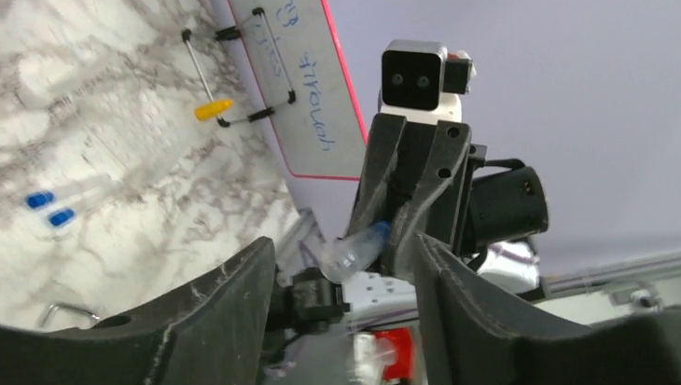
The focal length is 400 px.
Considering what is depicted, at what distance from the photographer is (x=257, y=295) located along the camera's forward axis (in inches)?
4.73

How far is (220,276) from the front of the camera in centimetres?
10.3

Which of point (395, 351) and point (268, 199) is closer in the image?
point (268, 199)

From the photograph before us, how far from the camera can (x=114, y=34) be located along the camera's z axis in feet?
1.652

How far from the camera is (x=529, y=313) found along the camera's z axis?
0.075 meters

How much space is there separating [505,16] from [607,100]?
0.228m

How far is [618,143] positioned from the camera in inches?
26.78

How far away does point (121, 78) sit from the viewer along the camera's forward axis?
19.51 inches

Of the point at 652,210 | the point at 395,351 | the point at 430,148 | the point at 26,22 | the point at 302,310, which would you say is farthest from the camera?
the point at 395,351

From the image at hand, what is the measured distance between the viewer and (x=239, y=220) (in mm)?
645

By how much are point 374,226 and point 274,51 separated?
543mm

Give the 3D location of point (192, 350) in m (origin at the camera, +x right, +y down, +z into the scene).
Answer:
(-0.027, 0.029, 0.074)

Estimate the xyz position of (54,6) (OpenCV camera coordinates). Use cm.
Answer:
(-29.8, -19.4, 43.7)

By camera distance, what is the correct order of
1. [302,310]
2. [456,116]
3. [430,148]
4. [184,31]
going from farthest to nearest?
[184,31], [302,310], [456,116], [430,148]

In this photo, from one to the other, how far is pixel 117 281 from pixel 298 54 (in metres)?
0.386

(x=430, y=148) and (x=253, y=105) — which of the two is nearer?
(x=430, y=148)

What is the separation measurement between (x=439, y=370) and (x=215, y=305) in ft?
0.181

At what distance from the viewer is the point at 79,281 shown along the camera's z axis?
0.385 m

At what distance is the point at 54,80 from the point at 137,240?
7.10 inches

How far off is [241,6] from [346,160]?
1.095ft

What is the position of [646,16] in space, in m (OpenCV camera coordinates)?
(0.482, -0.278, 0.603)

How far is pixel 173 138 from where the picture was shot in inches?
21.89

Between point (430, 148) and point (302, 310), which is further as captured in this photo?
point (302, 310)
